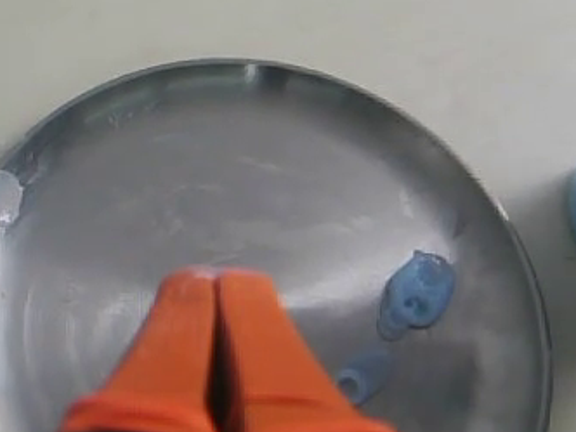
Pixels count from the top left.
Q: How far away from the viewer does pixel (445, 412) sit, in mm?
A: Somewhere near 373mm.
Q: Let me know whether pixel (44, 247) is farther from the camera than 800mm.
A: no
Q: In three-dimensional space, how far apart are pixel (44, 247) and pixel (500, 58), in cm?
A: Roughly 26.2cm in a straight line.
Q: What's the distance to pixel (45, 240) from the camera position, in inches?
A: Pixel (45, 240) sits about 15.0in away.
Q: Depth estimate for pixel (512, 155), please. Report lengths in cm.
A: 44.1cm from the camera.
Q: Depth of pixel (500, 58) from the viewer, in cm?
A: Around 47.1cm.
